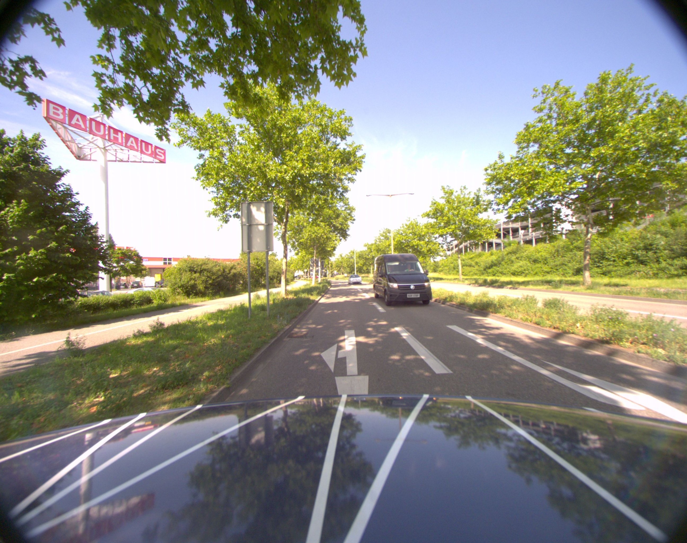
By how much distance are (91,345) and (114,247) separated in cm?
659

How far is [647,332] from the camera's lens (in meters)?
4.54

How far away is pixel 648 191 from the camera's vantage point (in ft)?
45.2

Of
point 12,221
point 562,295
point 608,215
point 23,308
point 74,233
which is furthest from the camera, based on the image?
point 608,215

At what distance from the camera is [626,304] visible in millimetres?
10024

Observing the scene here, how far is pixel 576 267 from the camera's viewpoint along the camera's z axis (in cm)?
2575

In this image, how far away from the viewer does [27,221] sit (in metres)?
7.29

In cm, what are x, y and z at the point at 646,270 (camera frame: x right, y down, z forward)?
(2552, -27, 2039)

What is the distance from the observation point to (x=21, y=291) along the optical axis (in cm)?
712

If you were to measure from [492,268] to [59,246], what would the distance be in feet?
169

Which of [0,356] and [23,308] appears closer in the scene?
[0,356]

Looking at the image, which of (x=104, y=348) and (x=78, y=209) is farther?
(x=78, y=209)

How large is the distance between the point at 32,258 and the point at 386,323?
1192 cm

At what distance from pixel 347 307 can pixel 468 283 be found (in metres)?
17.8

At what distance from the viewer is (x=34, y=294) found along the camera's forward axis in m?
7.44

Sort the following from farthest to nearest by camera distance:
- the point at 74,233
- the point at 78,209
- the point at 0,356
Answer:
the point at 78,209, the point at 74,233, the point at 0,356

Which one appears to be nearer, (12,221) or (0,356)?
(0,356)

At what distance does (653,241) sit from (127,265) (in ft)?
187

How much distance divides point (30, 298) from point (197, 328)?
16.4 ft

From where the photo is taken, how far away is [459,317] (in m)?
8.61

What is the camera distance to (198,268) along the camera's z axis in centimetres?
1733

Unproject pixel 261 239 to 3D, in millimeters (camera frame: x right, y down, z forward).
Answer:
(-2825, -1172, 8156)

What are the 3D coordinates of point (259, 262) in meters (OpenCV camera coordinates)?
(-10.85, -1.53, 30.84)
